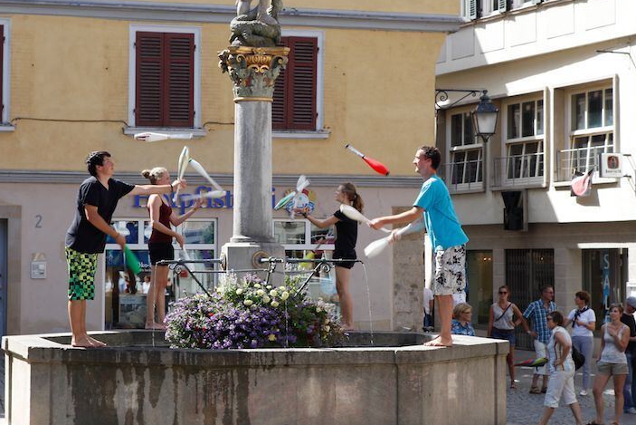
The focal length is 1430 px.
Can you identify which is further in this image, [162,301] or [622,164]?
[622,164]

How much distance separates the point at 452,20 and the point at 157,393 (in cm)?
1634

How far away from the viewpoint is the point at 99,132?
24.3m

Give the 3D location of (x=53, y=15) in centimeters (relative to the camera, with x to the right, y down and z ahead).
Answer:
(-446, -331, 2401)

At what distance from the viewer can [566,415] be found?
18.9 metres

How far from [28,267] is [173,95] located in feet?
12.6

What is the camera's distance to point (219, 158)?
2474 cm

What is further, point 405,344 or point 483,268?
point 483,268

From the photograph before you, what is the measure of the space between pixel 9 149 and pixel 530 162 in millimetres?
13683

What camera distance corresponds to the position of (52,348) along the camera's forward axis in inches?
438

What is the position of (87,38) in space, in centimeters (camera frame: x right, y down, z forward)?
(-392, -295, 2418)

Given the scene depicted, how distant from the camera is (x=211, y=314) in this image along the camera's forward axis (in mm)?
11832

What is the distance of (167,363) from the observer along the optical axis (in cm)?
1064

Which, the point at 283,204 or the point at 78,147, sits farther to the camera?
the point at 78,147

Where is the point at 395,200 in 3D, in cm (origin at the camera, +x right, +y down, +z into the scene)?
(141, -21, 2587)

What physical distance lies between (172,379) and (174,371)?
60 mm

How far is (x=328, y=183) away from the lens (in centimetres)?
2524

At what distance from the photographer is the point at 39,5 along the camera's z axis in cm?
2391

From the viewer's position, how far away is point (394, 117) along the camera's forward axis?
25.7m

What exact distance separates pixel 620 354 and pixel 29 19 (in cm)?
1164

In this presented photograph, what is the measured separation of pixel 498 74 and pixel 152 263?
19.4 metres

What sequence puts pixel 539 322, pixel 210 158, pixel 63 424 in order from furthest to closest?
pixel 210 158 > pixel 539 322 > pixel 63 424

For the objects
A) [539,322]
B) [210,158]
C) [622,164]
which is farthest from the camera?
[622,164]
